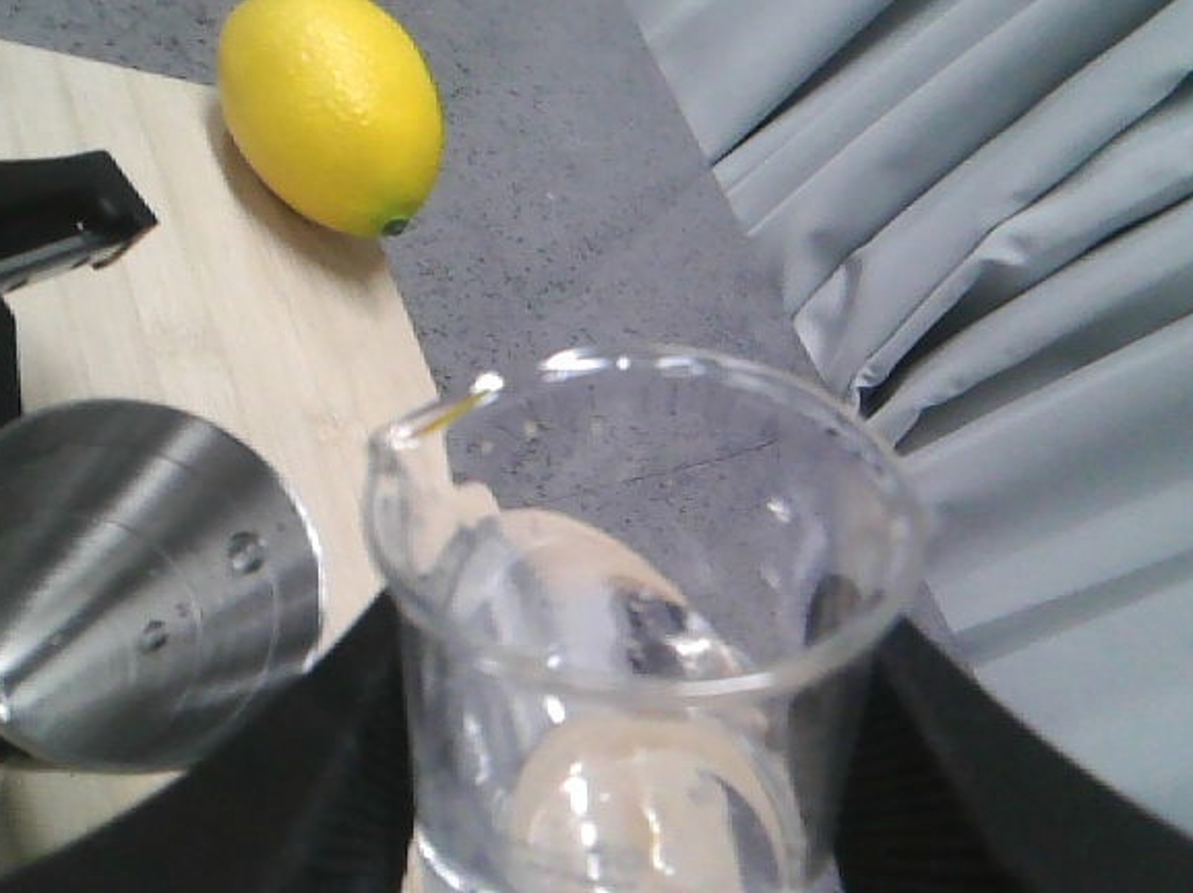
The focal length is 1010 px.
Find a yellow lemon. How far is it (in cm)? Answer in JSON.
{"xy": [327, 87], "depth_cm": 30.2}
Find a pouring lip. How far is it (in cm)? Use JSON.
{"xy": [850, 643], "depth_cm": 8.8}
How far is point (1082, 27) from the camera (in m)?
0.537
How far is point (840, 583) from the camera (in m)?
0.103
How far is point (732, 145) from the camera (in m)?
0.684
